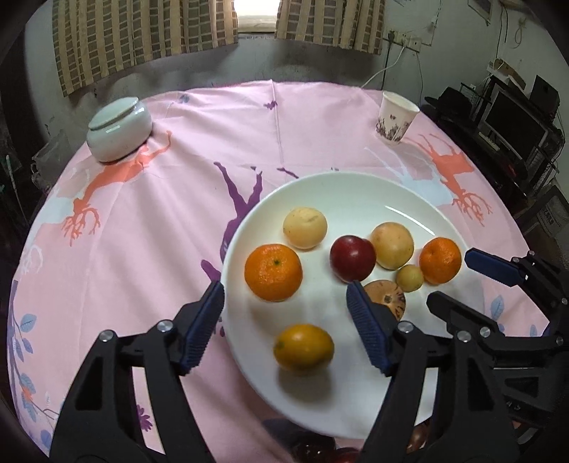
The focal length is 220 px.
So which is further, the printed paper cup at (394, 117) or the yellow-orange citrus at (303, 350)?
[A] the printed paper cup
[B] the yellow-orange citrus
-> A
Depth of the white plate at (355, 185) from the viewer?
[A] 234 mm
[B] 379 mm
[C] 145 mm
[D] 613 mm
-> A
distance camera the red plum at (352, 258)
[A] 56 mm
[B] 166 mm
[C] 284 mm
[D] 97 mm
-> B
So how far away from us is the lidded pale ceramic jar at (119, 130) in this picture?
[A] 122 mm
[B] 259 mm
-> B
